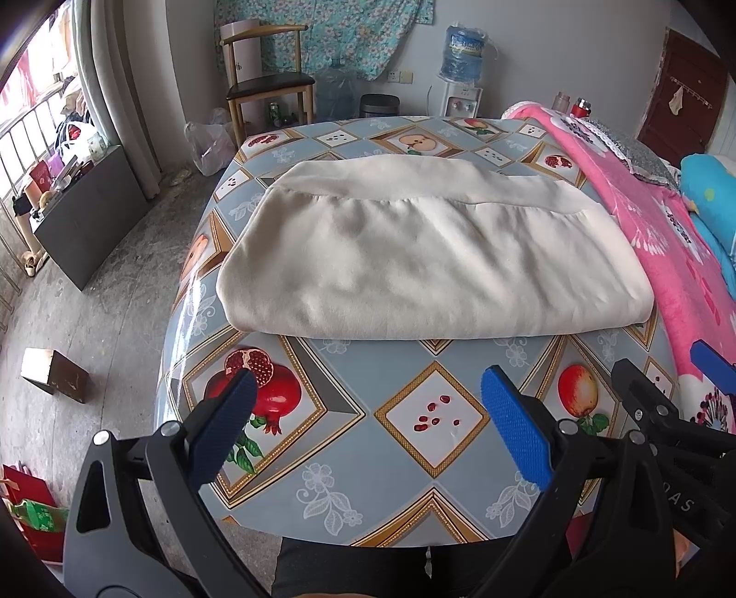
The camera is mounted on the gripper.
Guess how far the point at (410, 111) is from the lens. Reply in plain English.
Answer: It's about 166.7 centimetres away.
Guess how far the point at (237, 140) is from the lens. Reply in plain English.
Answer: The point at (237, 140) sits about 109.8 centimetres away.
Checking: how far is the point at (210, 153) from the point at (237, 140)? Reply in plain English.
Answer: Around 16.5 centimetres, point to point.
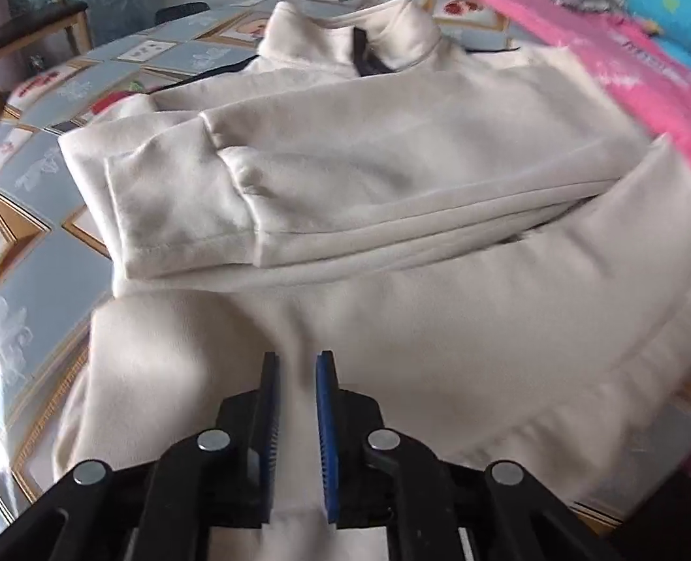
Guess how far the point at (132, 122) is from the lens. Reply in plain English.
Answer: It's about 23.8 centimetres away.
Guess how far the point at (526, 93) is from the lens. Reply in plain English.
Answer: The point at (526, 93) sits about 30.5 centimetres away.
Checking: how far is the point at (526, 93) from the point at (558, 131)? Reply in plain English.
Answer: Around 5.2 centimetres, point to point.
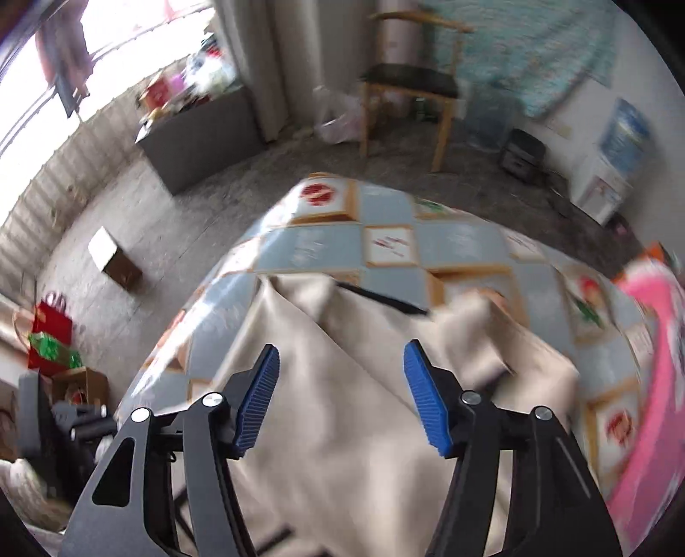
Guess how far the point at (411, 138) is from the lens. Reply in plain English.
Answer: It's about 124.1 centimetres away.
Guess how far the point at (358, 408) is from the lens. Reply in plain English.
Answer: The point at (358, 408) sits about 24.0 centimetres away.
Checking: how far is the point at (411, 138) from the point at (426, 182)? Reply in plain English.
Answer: Around 38.0 centimetres, point to point.
